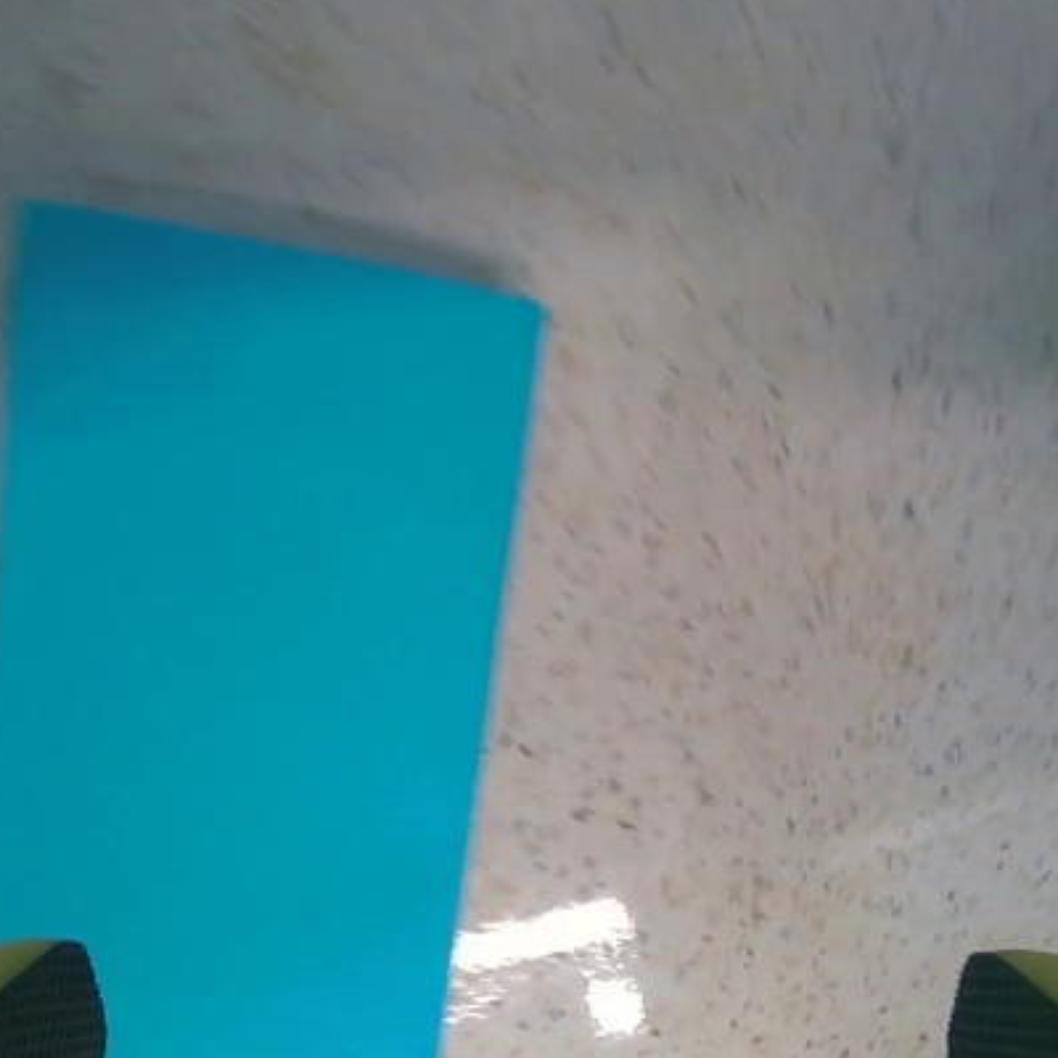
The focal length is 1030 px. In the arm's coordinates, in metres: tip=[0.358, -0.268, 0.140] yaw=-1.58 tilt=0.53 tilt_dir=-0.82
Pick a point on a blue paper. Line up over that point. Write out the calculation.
Blue paper: pixel (265, 437)
Where the gripper would land: (290, 718)
Error right in the image ~ -0.004 m
Error up in the image ~ 0.055 m
Image right, in the arm's axes = (cos(yaw), sin(yaw)) = (cos(-1.58), sin(-1.58)) = (-0.009, -1.000)
Image up, in the arm's axes = (-sin(yaw), cos(yaw)) = (1.000, -0.009)
Move = error right * image right + error up * image up = -0.004 * (-0.009, -1.000) + 0.055 * (1.000, -0.009) = (0.055, 0.004) m
Target = tip + move = (0.358, -0.268) + (0.055, 0.004) = (0.413, -0.264) m
Length of the move = sqrt(0.055**2 + 0.004**2) = 0.055 m
Lined up before the move (within 0.02 m)? 0.055 >= 0.02, so no
